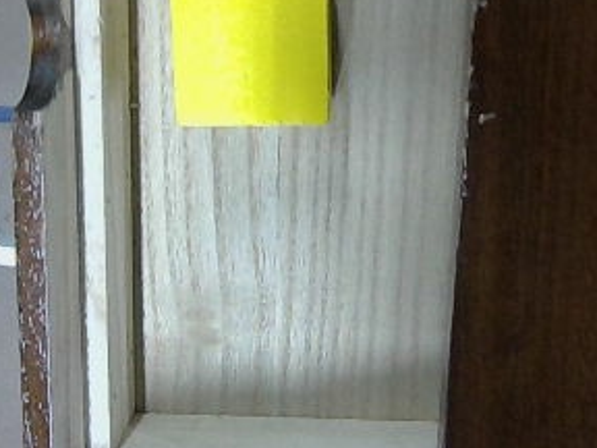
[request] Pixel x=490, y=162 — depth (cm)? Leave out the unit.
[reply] 26.4
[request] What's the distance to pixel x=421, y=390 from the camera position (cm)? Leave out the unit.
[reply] 37.7
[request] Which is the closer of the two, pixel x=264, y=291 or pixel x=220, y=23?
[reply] pixel x=220, y=23
